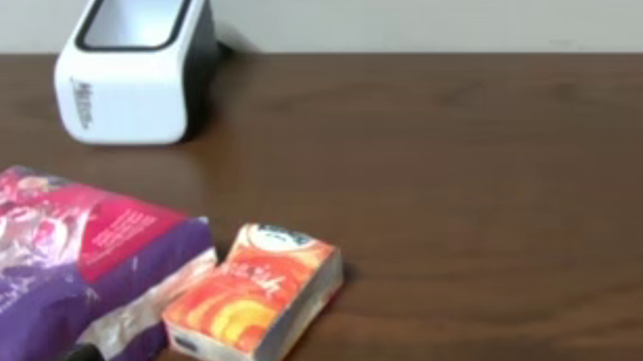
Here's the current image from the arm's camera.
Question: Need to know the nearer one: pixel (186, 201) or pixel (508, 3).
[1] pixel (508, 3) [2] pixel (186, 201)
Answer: [2]

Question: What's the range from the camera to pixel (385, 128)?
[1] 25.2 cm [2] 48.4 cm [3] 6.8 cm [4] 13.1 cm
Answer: [2]

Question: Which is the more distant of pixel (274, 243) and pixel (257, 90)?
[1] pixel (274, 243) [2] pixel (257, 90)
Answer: [2]

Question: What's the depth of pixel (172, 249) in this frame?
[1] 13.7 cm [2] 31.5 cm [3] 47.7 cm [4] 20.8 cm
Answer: [2]

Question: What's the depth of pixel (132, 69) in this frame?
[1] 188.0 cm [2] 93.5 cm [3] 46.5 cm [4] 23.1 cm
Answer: [3]

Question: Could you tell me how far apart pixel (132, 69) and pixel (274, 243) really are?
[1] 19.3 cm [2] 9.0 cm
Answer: [1]

